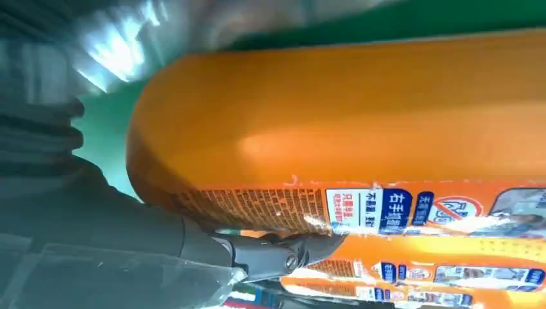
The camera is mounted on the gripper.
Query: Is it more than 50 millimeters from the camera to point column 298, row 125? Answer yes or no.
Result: Yes
